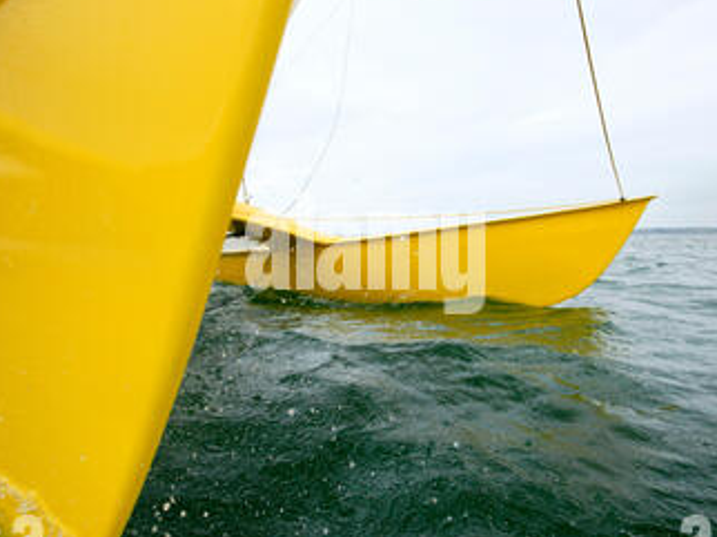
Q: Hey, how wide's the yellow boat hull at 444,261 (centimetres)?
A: approximately 69 cm
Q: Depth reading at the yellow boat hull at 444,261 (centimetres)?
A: approximately 432 cm
